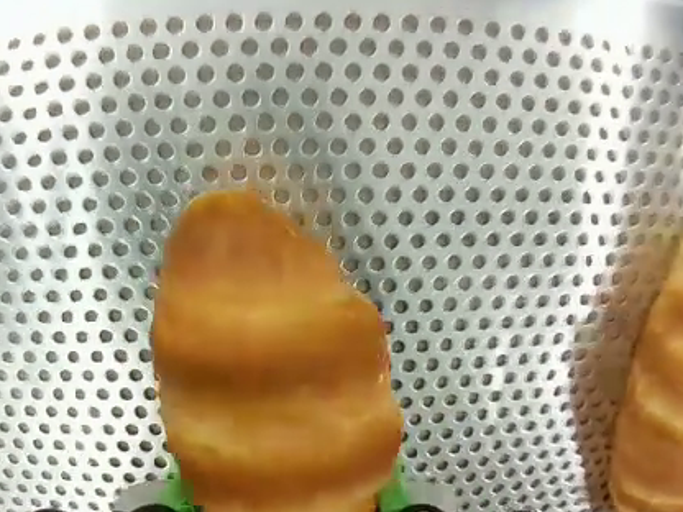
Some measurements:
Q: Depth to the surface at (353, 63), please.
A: 161 millimetres
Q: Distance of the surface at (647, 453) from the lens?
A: 182 millimetres
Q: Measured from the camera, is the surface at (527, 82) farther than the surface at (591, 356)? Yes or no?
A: no
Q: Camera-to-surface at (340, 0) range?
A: 153 millimetres
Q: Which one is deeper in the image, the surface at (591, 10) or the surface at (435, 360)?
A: the surface at (435, 360)
